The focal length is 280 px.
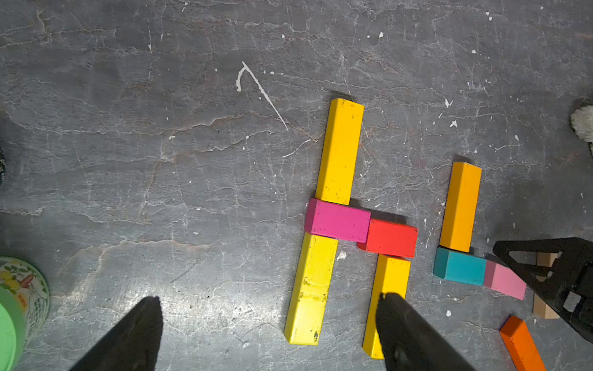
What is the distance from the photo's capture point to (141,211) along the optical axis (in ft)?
0.701

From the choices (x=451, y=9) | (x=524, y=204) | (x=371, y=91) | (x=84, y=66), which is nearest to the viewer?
(x=84, y=66)

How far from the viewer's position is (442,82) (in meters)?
0.332

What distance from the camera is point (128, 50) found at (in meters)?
0.200

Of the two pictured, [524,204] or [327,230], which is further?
[524,204]

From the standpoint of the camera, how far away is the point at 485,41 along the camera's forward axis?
357mm

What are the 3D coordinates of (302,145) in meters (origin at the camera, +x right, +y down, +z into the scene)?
(0.004, -0.036, 0.265)

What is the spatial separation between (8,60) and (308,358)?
13.04 inches

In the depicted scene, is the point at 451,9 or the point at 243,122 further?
the point at 451,9

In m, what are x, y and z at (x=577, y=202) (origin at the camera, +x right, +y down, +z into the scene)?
(0.398, 0.020, 0.449)

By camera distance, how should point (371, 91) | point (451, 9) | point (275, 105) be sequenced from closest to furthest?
point (275, 105) → point (371, 91) → point (451, 9)

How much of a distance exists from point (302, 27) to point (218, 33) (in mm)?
81

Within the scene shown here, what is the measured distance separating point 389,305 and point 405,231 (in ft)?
0.728

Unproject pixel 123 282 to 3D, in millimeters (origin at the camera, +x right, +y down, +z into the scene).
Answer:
(-133, 69, 213)

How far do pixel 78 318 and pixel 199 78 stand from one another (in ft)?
0.632

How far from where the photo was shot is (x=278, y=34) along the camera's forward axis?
0.248 metres

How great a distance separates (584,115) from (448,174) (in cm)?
24.6

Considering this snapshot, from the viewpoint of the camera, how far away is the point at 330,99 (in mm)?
274

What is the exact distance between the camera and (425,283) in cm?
33.9

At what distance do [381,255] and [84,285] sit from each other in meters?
0.260

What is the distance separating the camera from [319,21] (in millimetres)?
264

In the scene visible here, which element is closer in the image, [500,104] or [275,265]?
[275,265]

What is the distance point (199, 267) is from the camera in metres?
0.235
